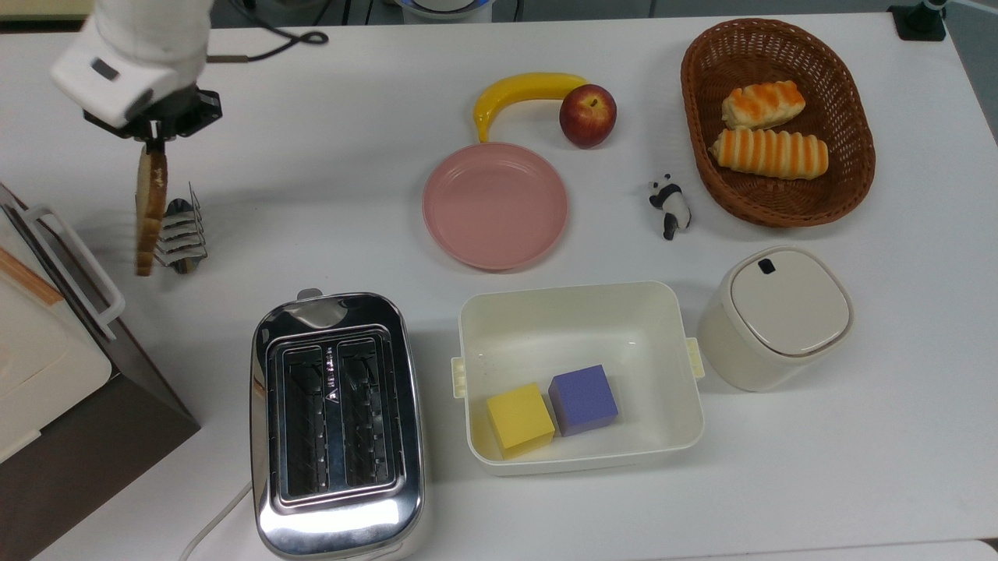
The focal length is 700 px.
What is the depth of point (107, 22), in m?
0.544
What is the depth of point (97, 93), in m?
0.562
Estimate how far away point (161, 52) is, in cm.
56.1
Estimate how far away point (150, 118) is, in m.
0.703
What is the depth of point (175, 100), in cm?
64.4
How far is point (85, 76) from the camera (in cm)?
56.0
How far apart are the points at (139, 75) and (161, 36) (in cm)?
4.6
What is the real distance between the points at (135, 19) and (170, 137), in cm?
24.0
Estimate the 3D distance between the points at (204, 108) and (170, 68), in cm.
14.6
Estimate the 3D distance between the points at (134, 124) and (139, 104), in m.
0.161
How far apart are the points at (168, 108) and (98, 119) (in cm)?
8.7
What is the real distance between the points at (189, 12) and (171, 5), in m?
0.020
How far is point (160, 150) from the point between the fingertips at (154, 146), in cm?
1.4
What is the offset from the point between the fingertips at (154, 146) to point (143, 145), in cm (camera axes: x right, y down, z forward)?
-0.2, 0.3, -2.0
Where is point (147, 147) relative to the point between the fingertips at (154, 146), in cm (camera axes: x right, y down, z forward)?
0.3, 0.6, -2.1
